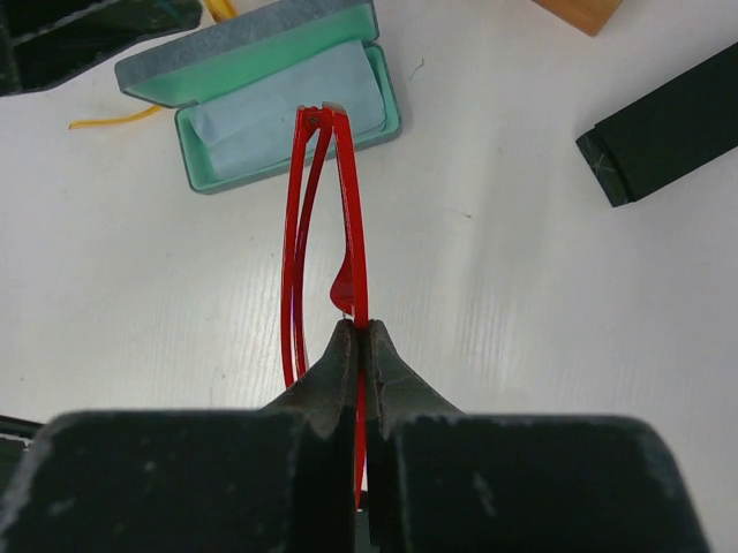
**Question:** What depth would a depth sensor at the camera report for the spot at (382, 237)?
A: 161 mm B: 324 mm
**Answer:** B: 324 mm

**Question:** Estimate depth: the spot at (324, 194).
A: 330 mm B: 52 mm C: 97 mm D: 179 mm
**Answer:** A: 330 mm

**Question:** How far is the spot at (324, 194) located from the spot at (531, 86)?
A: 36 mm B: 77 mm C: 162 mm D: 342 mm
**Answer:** C: 162 mm

